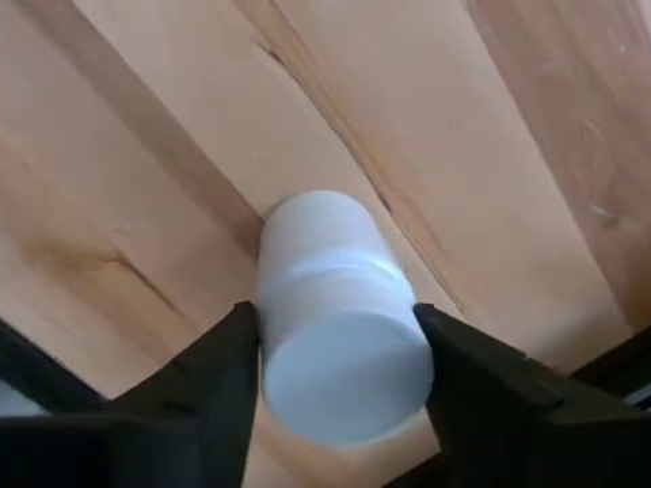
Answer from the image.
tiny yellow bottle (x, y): Tiny yellow bottle not found.
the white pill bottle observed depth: 87 mm.
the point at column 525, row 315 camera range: 172 mm.
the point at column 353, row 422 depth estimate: 89 mm.
